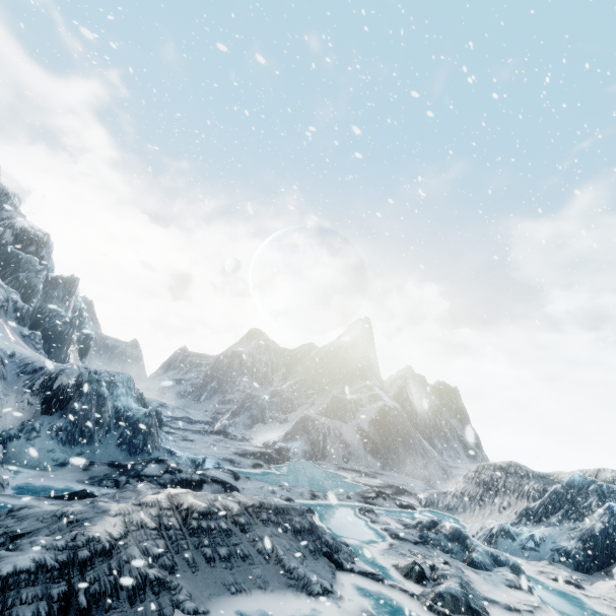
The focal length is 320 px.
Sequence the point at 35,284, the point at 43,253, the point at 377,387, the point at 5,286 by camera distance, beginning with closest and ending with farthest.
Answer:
the point at 5,286 < the point at 35,284 < the point at 43,253 < the point at 377,387

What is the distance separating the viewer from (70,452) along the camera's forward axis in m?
17.1

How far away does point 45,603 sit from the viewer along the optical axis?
5.69 m

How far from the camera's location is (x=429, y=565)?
513 inches

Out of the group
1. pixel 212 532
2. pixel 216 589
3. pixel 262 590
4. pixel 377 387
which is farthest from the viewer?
pixel 377 387

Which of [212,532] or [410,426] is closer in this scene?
[212,532]

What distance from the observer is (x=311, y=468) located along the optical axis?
1501 inches

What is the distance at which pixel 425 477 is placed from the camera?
46987 mm

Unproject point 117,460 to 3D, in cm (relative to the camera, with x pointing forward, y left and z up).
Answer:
(1839, 1099, -883)

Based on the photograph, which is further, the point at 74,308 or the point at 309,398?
the point at 309,398

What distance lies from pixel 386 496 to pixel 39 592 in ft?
80.7

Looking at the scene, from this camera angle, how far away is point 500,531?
19.6 metres

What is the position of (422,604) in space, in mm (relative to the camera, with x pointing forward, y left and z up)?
(10244, -3640, -9444)

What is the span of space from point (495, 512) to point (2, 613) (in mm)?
30990

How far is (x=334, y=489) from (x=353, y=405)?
28.6m

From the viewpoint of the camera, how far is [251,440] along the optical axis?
156ft

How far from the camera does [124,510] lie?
9171 mm

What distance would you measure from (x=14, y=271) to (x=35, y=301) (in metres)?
3.33

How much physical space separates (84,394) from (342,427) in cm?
4037

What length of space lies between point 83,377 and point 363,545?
18.8 metres

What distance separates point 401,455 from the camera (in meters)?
49.2

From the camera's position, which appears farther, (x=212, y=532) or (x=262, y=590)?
(x=212, y=532)

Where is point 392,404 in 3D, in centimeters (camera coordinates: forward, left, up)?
(5718, -1481, -1716)
